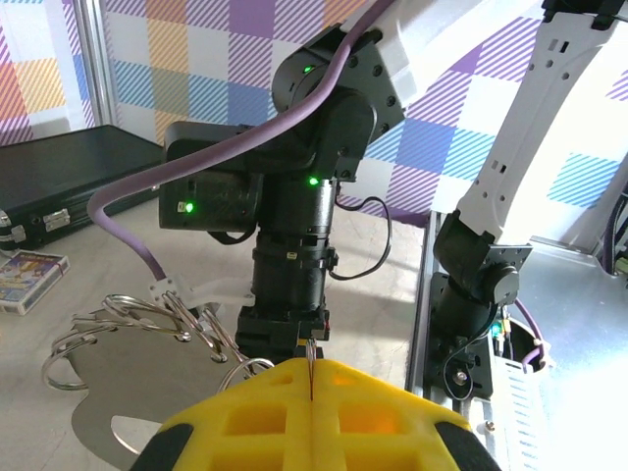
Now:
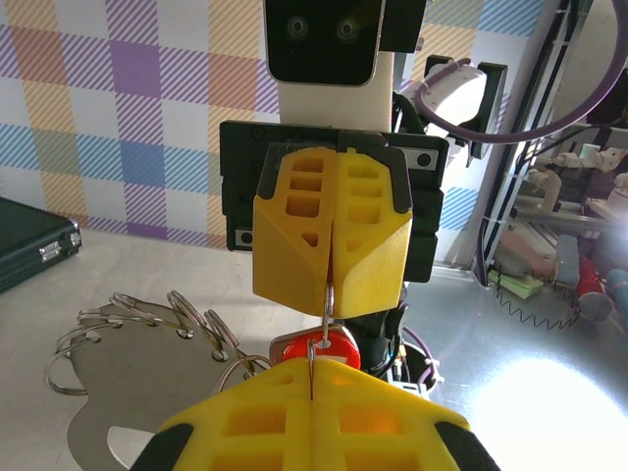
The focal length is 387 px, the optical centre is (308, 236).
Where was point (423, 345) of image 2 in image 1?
[533, 325]
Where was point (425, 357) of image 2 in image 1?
[534, 338]
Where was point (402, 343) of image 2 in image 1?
[507, 319]
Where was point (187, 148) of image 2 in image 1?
hidden
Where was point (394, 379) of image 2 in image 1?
[496, 354]
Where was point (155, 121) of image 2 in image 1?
[264, 63]
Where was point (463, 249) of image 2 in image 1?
[587, 230]
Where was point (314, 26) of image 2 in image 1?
moved
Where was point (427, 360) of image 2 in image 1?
[536, 341]
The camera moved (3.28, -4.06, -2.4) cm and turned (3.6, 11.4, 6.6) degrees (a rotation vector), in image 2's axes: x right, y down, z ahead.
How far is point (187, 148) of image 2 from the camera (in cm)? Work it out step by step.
In image 1: hidden, so can't triangulate
Depth ≈ 74.6 cm
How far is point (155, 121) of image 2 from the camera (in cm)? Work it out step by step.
In image 1: (264, 63)
Lens distortion: small
With the camera's turn undone = (264, 63) rotated by (-3.6, -11.4, -6.6) degrees = (166, 95)
Shift in y = 95 - 121 = -26 px
Pixels from centre = 95 - 236 = -141 px
Depth = (focal length × move down - pixels from centre × move ahead) / shift = (387 × (-4.06) - (-141) × (-2.4)) / (-26) = (-1571.22 - 338.4) / (-26) = -1909.62 / (-26) = 73.4 cm
